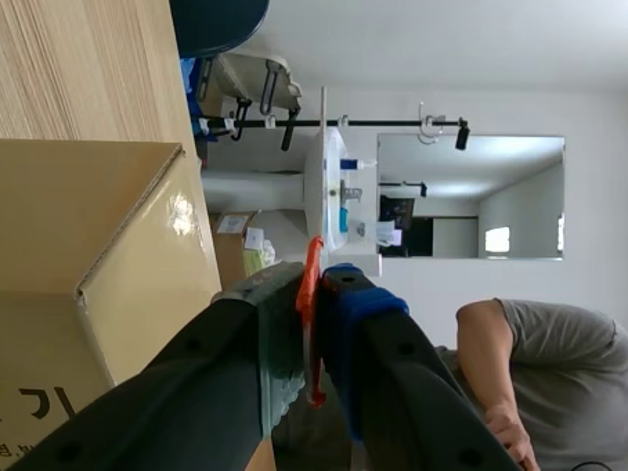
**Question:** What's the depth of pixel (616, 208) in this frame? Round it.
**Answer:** around 2.4 m

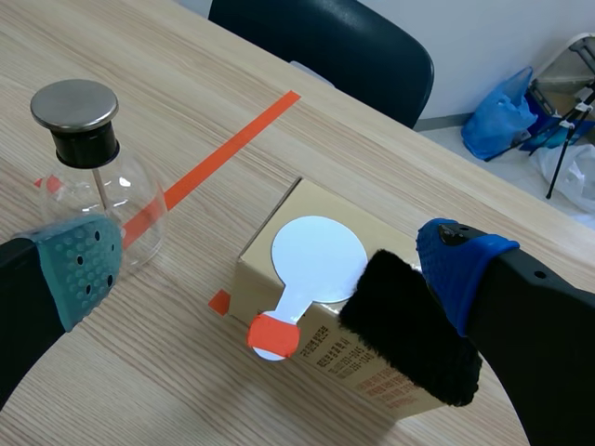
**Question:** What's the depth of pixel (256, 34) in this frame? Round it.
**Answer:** around 0.6 m

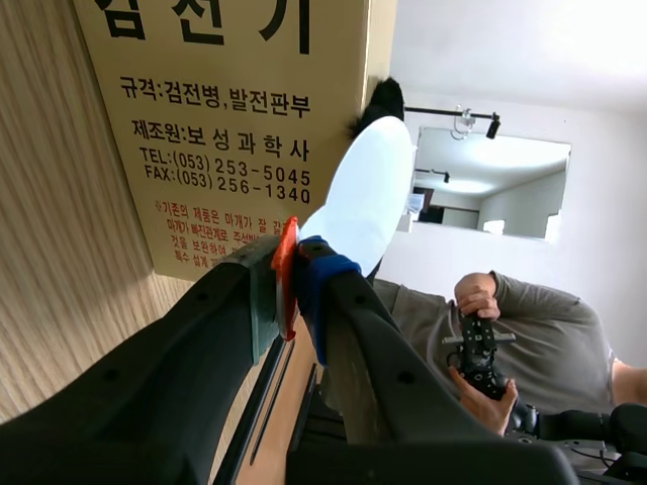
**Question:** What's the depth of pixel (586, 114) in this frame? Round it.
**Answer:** around 2.3 m

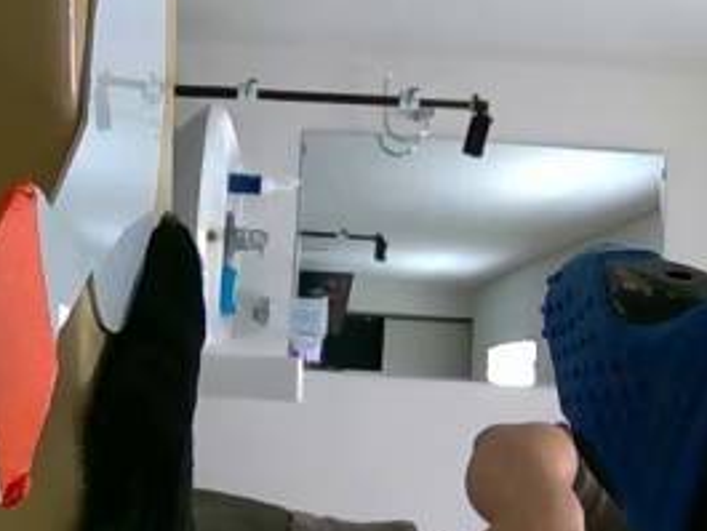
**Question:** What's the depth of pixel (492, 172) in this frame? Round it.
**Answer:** around 2.8 m

